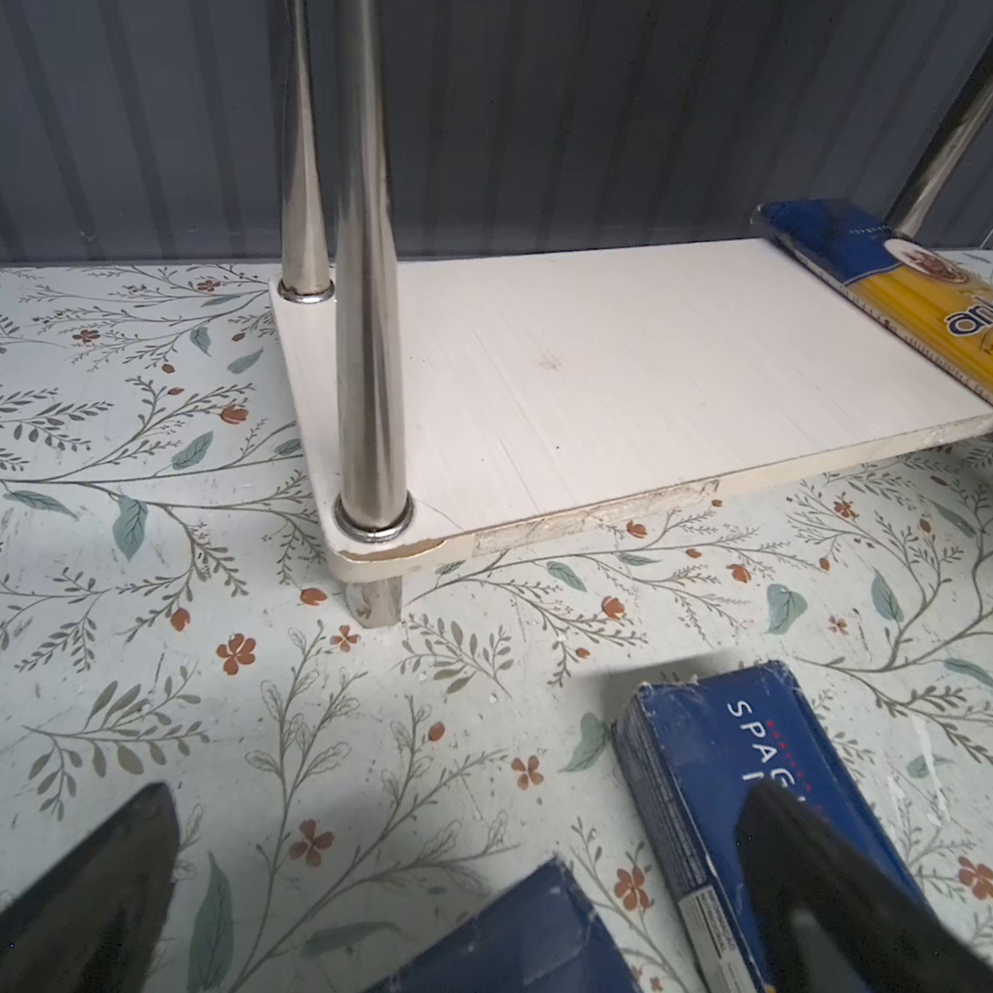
1. In which lateral direction, left or right, does the wide box seen at x=523, y=947 sit relative to the gripper? Return JSON.
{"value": "right"}
2. Need the vertical delta between the gripper's pointing axis and the wide box seen at x=523, y=947 in tool coordinates. Answer in cm. Return JSON. Positive means down.
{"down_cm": 5.7}
3. i need the depth for the wide box seen at x=523, y=947
Answer in cm. Return JSON.
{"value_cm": 12.9}
